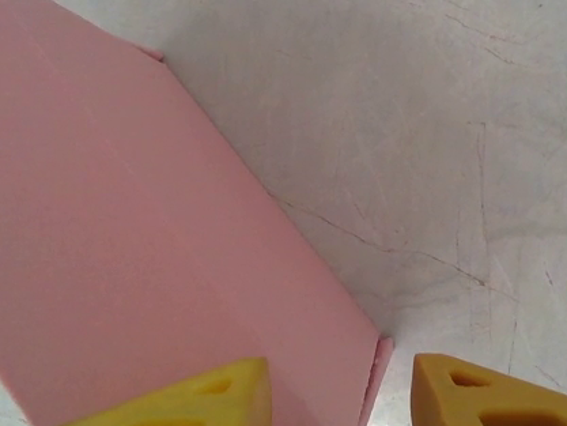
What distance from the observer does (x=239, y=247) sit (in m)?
0.15

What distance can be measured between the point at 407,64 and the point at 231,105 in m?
0.07

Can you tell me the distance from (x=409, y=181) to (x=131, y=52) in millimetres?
111

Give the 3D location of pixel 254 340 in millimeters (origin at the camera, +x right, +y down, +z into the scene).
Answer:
(-6, 27, 116)

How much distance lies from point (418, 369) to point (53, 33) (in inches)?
4.71

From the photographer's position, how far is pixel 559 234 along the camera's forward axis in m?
0.18

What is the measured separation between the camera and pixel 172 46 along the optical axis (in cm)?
22.4

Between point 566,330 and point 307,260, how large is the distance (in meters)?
0.10

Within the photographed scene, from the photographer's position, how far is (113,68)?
16.0cm

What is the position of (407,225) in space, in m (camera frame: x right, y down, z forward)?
(0.047, 0.005, 0.200)

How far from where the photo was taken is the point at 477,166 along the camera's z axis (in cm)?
18.9

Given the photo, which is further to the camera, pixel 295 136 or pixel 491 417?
pixel 295 136

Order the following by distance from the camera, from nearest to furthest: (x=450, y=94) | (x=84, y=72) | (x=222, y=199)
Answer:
(x=84, y=72) < (x=222, y=199) < (x=450, y=94)

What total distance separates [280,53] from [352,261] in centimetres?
8.7

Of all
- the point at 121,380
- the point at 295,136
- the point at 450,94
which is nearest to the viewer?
the point at 121,380

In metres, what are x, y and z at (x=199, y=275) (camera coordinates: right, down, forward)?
(-0.018, 0.013, 0.117)

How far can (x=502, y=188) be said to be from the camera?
0.19 m

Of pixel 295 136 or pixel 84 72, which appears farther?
pixel 295 136

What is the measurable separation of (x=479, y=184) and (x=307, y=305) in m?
0.08

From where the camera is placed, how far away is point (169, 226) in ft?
0.39

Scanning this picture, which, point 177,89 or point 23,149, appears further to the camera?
point 177,89

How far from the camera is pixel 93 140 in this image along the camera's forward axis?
12.1 cm

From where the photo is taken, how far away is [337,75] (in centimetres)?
20.2
